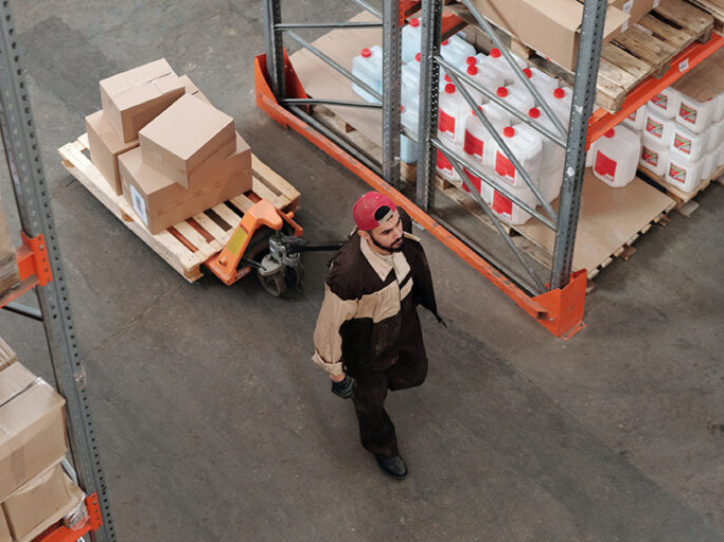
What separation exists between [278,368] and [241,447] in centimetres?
59

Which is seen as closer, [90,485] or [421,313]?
[90,485]

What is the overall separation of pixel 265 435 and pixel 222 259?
1232 millimetres

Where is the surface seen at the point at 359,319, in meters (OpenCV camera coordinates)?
(-0.01, 0.24, 5.42)

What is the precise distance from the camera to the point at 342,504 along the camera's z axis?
6197 mm

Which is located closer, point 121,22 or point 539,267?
point 539,267

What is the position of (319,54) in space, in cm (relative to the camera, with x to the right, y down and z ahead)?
(-30, -155, 786)

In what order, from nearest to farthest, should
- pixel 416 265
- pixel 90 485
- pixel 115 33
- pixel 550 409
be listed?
pixel 90 485
pixel 416 265
pixel 550 409
pixel 115 33

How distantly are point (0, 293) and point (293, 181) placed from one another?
14.8 feet

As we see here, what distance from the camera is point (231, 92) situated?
8.63 meters

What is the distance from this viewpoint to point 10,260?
3.60 metres

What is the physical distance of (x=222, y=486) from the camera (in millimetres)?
6291

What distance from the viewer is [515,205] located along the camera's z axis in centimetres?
718

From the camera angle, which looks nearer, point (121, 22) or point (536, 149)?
point (536, 149)

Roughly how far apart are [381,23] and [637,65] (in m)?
1.73

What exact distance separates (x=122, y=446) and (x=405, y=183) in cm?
273

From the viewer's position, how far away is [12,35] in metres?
3.30

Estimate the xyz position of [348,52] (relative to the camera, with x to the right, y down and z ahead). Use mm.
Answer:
(-102, -1630, 8190)

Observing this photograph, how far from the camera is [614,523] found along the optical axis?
20.0ft

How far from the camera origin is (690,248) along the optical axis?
747 centimetres

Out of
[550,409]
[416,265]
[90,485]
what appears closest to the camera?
[90,485]

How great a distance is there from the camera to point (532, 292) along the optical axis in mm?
7129

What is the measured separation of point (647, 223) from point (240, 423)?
9.98 ft
